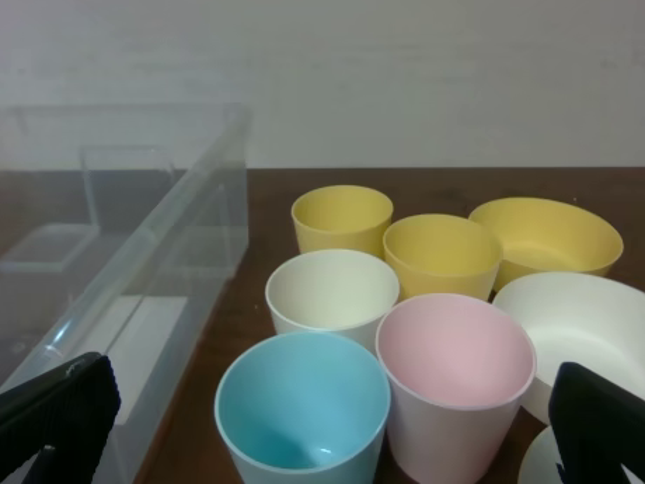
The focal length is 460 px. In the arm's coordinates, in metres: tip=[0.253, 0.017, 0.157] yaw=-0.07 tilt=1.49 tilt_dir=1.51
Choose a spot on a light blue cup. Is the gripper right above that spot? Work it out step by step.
Light blue cup: pixel (304, 387)
Spot straight below the gripper: below the image
Offset right in the image ≈ -0.023 m
Offset up in the image ≈ 0.106 m
Image right, in the arm's axes = (cos(yaw), sin(yaw)) = (cos(-0.07), sin(-0.07)) = (0.998, -0.070)
Image up, in the arm's axes = (-sin(yaw), cos(yaw)) = (0.070, 0.998)
Move = offset right · image right + offset up · image up = -0.023 · (0.998, -0.070) + 0.106 · (0.070, 0.998) = (-0.016, 0.107) m
New position = tip + move = (0.253, 0.017) + (-0.016, 0.107) = (0.237, 0.124) m
Length of the move = √((-0.016)² + 0.107²) = 0.108 m
Lined up (within 0.02 m)? 0.108 ≥ 0.02, so no
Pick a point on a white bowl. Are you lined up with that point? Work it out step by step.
White bowl: pixel (598, 324)
Spot straight below the gripper: below the image
Offset right in the image ≈ 0.179 m
Offset up in the image ≈ 0.185 m
Image right, in the arm's axes = (cos(yaw), sin(yaw)) = (cos(-0.07), sin(-0.07)) = (0.998, -0.070)
Image up, in the arm's axes = (-sin(yaw), cos(yaw)) = (0.070, 0.998)
Move = offset right · image right + offset up · image up = 0.179 · (0.998, -0.070) + 0.185 · (0.070, 0.998) = (0.192, 0.172) m
New position = tip + move = (0.253, 0.017) + (0.192, 0.172) = (0.445, 0.189) m
Length of the move = √(0.192² + 0.172²) = 0.258 m
Lined up (within 0.02 m)? 0.258 ≥ 0.02, so no
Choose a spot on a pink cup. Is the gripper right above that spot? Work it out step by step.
Pink cup: pixel (457, 358)
Spot straight below the gripper: below the image
Offset right in the image ≈ 0.063 m
Offset up in the image ≈ 0.127 m
Image right, in the arm's axes = (cos(yaw), sin(yaw)) = (cos(-0.07), sin(-0.07)) = (0.998, -0.070)
Image up, in the arm's axes = (-sin(yaw), cos(yaw)) = (0.070, 0.998)
Move = offset right · image right + offset up · image up = 0.063 · (0.998, -0.070) + 0.127 · (0.070, 0.998) = (0.072, 0.122) m
New position = tip + move = (0.253, 0.017) + (0.072, 0.122) = (0.325, 0.139) m
Length of the move = √(0.072² + 0.122²) = 0.142 m
Lined up (within 0.02 m)? 0.142 ≥ 0.02, so no
